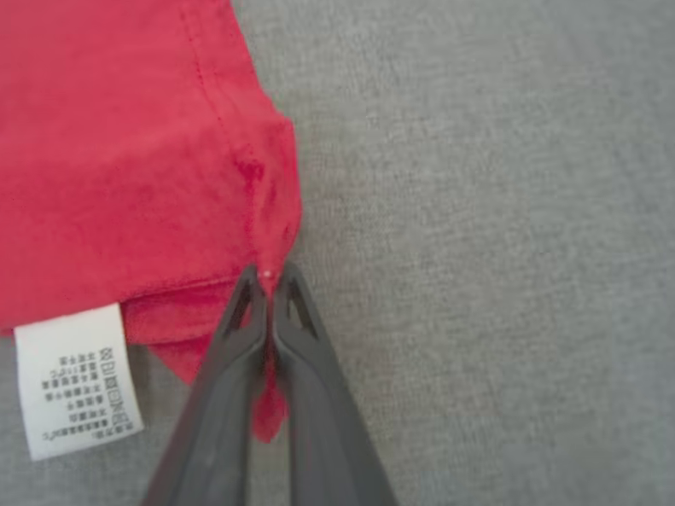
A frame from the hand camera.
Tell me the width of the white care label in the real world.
It measures about 1.1 in.

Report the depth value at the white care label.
Looks like 3.9 in.

